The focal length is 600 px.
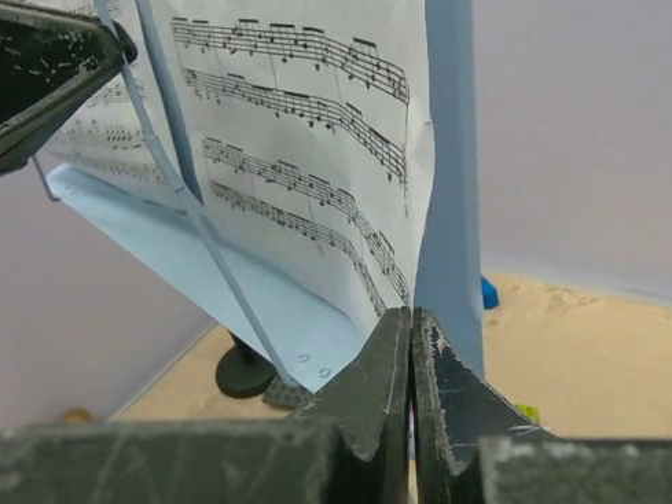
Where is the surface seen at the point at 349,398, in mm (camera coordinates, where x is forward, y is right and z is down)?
(91, 2, 22)

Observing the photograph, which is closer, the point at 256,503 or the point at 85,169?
the point at 256,503

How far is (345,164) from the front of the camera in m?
0.174

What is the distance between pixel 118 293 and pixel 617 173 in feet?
2.466

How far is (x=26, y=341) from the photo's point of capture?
87.3 centimetres

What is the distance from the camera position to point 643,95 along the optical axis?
2.205 ft

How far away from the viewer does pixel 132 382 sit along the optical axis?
1007 millimetres

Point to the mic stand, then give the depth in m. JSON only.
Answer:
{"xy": [246, 368], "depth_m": 0.909}

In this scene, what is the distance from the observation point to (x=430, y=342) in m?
0.119

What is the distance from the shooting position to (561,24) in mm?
691

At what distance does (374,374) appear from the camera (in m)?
0.102

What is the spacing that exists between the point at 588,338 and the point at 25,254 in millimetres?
766

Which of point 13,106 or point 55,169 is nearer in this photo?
point 13,106

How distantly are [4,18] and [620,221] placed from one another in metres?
0.768

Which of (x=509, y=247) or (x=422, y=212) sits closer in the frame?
(x=422, y=212)

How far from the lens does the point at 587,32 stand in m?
0.675

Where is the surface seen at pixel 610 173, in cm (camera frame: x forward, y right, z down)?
(75.2, 36.5, -10.4)

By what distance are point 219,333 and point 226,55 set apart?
84.2cm
